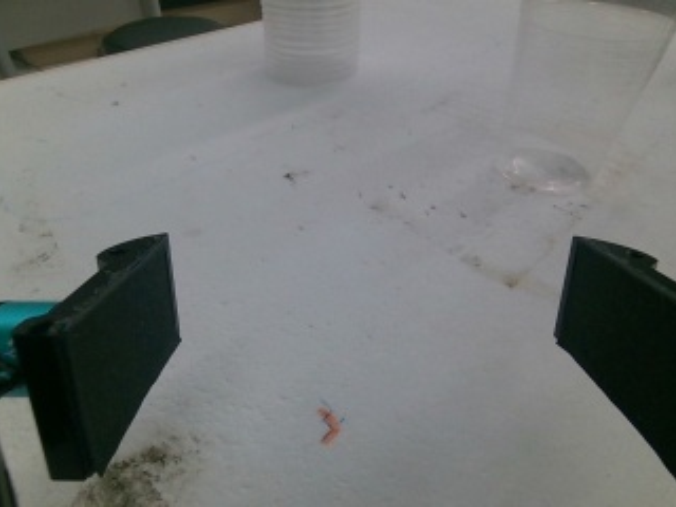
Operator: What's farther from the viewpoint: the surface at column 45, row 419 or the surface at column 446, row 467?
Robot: the surface at column 446, row 467
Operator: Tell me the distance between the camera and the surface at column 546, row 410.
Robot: 14.0 cm
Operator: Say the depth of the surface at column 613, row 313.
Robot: 8.8 cm
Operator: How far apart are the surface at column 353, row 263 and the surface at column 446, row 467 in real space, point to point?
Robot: 8.7 cm
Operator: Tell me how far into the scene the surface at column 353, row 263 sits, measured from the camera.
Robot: 18.9 cm
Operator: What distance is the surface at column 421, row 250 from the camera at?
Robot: 19.6 cm
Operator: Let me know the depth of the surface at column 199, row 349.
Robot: 15.4 cm
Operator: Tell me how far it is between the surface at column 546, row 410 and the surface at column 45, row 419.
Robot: 13.1 cm
